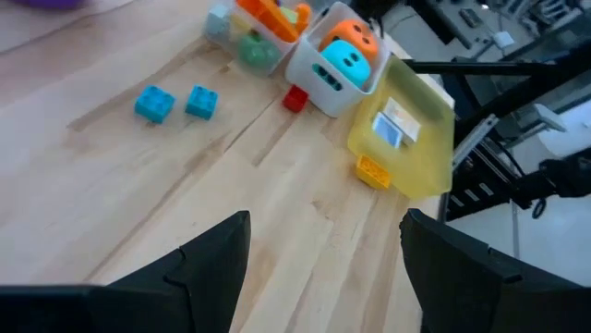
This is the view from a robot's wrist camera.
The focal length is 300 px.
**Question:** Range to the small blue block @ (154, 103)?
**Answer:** 335 millimetres

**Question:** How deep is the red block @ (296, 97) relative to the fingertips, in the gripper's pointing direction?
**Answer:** 378 millimetres

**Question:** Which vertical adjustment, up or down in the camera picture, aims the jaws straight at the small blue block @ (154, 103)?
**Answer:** up

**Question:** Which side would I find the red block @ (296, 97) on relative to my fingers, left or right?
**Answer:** left

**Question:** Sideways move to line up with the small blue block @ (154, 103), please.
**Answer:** 173 millimetres to the left

